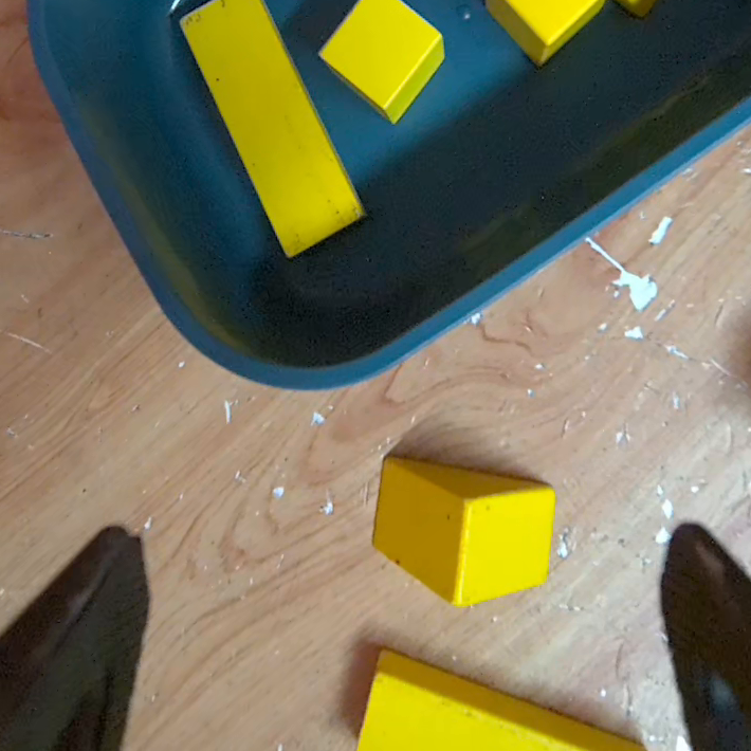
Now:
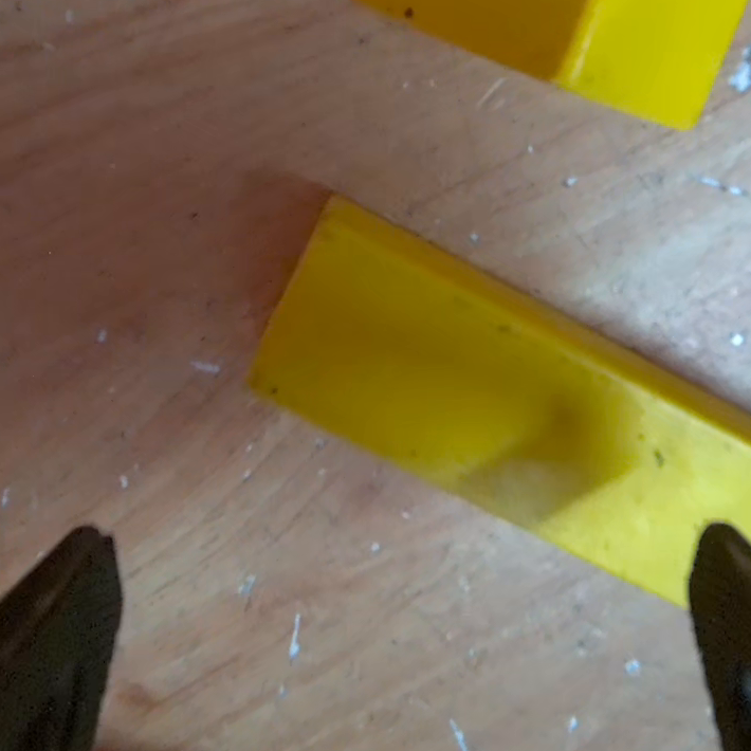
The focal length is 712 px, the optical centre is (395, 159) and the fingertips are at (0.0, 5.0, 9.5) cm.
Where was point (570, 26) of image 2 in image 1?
[453, 579]
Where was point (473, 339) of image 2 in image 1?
[455, 723]
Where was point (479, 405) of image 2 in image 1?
out of view
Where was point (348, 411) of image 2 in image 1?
out of view
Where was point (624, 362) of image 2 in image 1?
[538, 720]
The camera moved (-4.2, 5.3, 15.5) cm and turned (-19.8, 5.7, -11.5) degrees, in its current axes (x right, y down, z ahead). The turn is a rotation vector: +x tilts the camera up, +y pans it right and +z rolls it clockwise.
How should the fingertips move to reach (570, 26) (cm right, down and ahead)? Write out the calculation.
Same point in image 1: (453, 579)
Lens distortion: small, but non-square pixels can throw off triangulation
Estimated depth ≈ 8.5 cm
Right of the camera = (x - centre x) * depth / focal length = (570 - 395) * 8.5 / 712 = 2.1 cm
Down from the camera = (y - centre y) * depth / focal length = (26 - 159) * 8.5 / 712 = -1.6 cm
From the fingertips = (right, down, depth) - fingertips = (2.1, -1.6, 8.5) - (0.0, 5.0, 9.5) = (2.1, -6.6, -1.0) cm
Is that point where the fingertips would close? no
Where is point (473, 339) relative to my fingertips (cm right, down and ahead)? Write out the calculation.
Same point in image 1: (455, 723)
Lens distortion: small
With the camera's turn undone = (455, 723) rotated by (19.8, -5.7, 11.5) degrees = (307, 395)
Parallax in x = 307 - 473 = -166 px
Pixels from centre = 307 - 395 = -88 px
Depth = (focal length * move right - pixels from centre * move ahead) / parallax = (712 * (-4.2) - (-88) * 15.5) / (-166) = (-2990.4 - (-1364)) / (-166) = -1626.4 / (-166) = 9.8 cm
Right of the camera ≈ 1.1 cm
Down from the camera ≈ 2.3 cm
From the fingertips = (right, down, depth) - fingertips = (1.1, 2.3, 9.8) - (0.0, 5.0, 9.5) = (1.1, -2.7, 0.3) cm
Is that point where the fingertips would close? no
